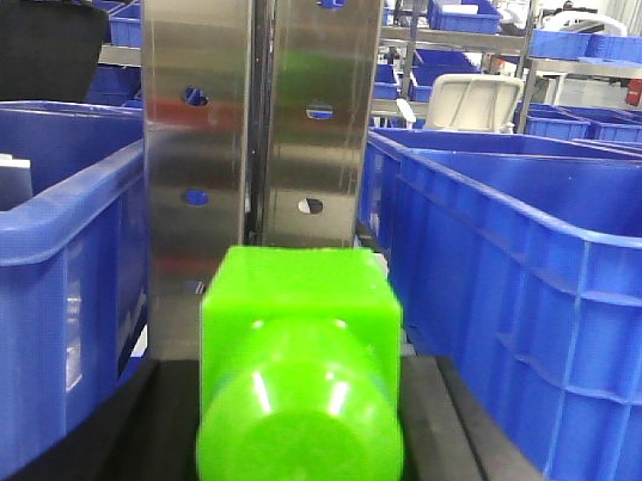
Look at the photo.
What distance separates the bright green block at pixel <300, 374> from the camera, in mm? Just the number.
81
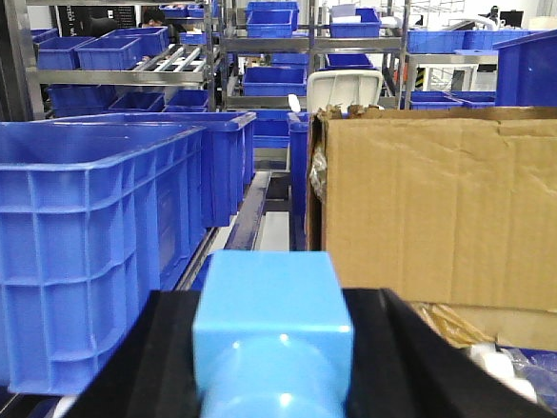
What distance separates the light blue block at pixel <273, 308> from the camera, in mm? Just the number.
88
